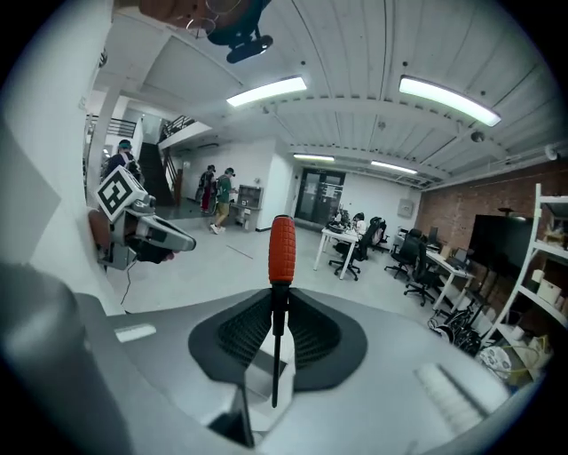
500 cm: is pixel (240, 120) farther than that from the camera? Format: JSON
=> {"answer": false}
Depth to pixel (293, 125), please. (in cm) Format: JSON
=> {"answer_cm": 267.3}
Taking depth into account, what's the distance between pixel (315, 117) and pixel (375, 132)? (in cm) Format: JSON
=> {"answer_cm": 128.2}
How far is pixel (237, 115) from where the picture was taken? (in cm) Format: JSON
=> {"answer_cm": 234.8}
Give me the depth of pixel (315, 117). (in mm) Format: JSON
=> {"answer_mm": 2215}
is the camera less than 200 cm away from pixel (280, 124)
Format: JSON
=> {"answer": false}
